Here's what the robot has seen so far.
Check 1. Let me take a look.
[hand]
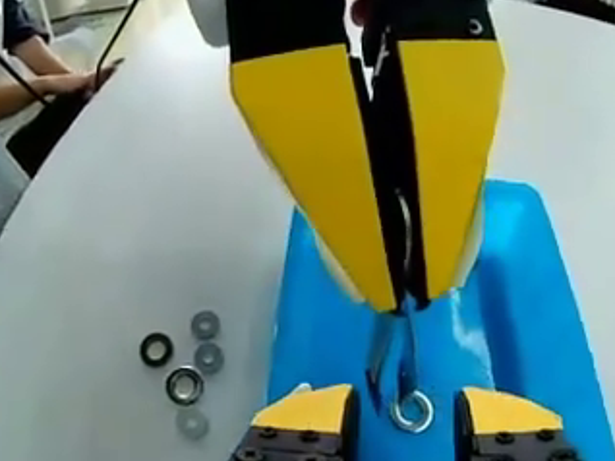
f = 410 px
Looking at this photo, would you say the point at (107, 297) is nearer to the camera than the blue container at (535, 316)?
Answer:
no
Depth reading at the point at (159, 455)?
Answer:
160 mm
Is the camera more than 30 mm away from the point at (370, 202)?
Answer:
yes
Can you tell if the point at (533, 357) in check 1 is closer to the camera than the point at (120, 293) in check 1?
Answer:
yes
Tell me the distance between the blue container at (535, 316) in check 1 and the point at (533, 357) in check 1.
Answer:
20 mm
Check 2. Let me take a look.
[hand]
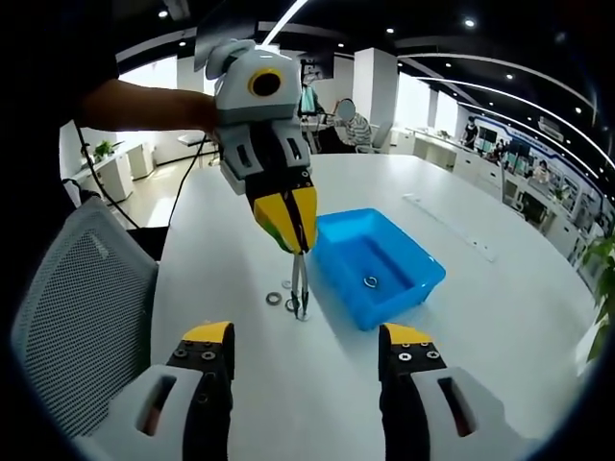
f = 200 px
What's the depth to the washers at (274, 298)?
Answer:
233 mm
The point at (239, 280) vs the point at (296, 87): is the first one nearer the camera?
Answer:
no
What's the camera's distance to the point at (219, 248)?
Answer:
305 mm
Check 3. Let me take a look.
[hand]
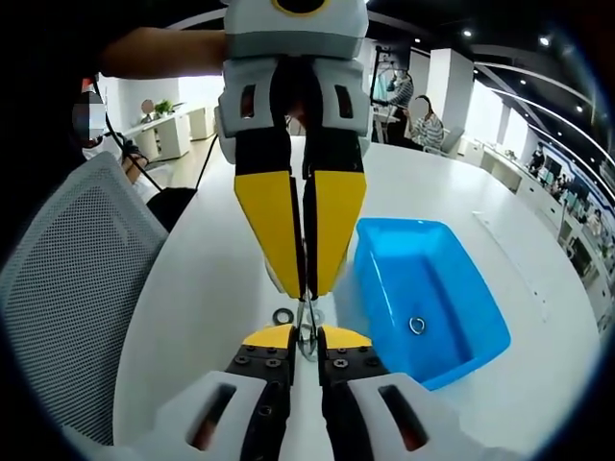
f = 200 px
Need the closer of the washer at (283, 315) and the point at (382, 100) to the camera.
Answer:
the washer at (283, 315)
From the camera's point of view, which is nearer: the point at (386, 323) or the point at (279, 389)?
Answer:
the point at (279, 389)
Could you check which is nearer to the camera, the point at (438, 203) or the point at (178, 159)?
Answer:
the point at (438, 203)
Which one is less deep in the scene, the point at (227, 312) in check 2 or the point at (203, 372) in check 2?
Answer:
the point at (203, 372) in check 2
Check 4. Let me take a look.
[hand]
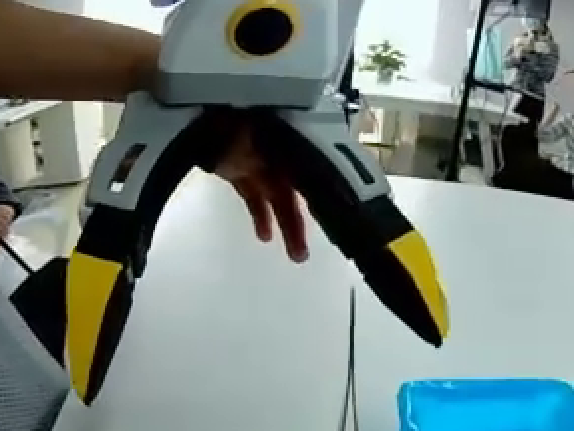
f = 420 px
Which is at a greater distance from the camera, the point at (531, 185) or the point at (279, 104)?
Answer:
the point at (531, 185)
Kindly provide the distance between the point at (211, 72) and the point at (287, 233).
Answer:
109 mm
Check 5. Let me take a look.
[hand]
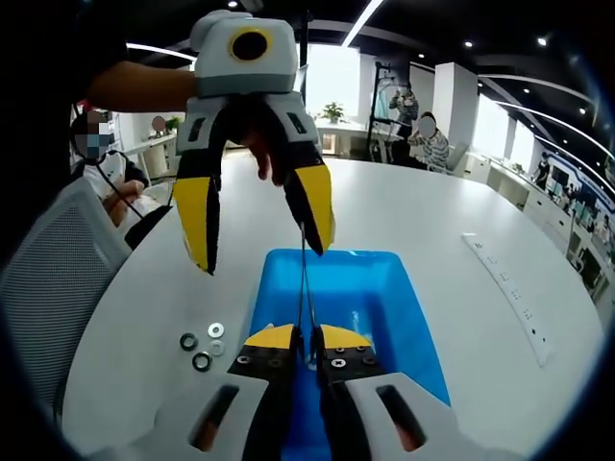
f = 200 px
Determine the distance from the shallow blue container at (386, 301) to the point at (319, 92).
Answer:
4028 mm
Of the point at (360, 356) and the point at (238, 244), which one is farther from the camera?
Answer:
the point at (238, 244)
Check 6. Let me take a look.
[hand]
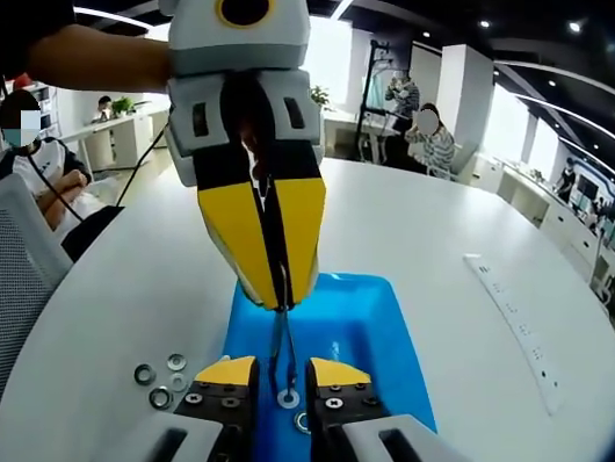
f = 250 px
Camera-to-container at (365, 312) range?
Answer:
203 mm
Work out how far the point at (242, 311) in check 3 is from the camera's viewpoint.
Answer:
170 mm
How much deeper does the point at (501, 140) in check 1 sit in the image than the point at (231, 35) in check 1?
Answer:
227 mm
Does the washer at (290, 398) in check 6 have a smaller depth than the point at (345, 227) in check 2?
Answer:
yes
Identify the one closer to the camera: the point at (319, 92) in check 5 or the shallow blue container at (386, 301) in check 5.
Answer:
the shallow blue container at (386, 301) in check 5
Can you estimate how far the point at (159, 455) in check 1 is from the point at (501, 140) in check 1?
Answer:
316 mm
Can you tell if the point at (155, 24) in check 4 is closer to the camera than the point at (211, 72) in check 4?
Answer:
no
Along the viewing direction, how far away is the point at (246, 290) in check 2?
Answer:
241 mm
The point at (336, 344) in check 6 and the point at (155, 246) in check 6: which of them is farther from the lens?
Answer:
the point at (155, 246) in check 6
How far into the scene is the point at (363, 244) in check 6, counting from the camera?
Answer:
332 mm
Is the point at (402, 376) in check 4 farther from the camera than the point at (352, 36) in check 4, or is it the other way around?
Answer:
the point at (352, 36) in check 4
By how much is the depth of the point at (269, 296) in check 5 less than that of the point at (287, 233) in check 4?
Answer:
85 mm
